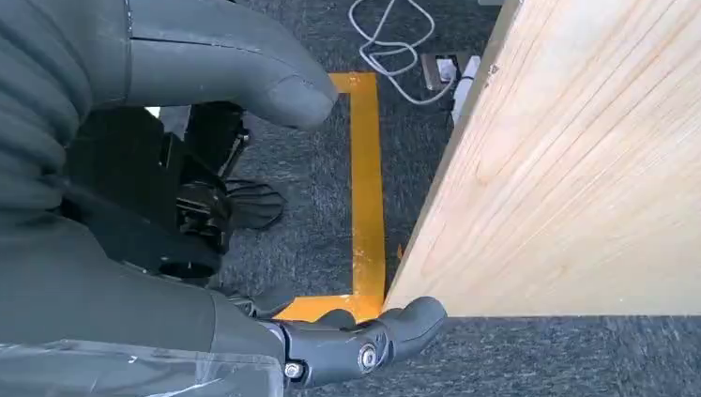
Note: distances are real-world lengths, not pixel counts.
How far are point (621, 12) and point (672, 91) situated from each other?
0.238 feet

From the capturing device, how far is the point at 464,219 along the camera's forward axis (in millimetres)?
352

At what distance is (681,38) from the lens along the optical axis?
18.3 centimetres

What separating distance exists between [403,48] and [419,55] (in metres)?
0.05

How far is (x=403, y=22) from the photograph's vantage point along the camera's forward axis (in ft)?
3.61

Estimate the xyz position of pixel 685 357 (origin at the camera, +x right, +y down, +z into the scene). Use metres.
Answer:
(0.586, 0.278, 0.715)

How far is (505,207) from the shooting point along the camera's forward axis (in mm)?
333

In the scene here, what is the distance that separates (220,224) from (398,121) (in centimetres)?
65.5

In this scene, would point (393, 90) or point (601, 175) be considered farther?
point (393, 90)

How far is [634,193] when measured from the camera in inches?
12.39

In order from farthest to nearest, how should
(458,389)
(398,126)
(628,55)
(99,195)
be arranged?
(398,126), (458,389), (99,195), (628,55)

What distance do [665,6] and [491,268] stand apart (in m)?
0.36

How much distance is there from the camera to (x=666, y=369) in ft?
2.31

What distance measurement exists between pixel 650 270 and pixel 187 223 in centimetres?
53.1

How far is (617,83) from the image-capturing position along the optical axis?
0.21 meters

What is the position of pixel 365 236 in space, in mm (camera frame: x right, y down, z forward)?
(29, 77, 806)

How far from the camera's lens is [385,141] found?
0.92 metres

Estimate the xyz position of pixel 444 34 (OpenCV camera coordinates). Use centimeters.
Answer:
(24.6, -43.3, 108.5)

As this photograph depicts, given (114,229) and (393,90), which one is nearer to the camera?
(114,229)

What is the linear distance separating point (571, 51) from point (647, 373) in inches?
29.57

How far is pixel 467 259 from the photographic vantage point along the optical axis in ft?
1.47

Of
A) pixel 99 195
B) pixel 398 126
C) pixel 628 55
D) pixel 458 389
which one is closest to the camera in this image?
pixel 628 55

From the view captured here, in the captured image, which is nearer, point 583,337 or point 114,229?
point 114,229
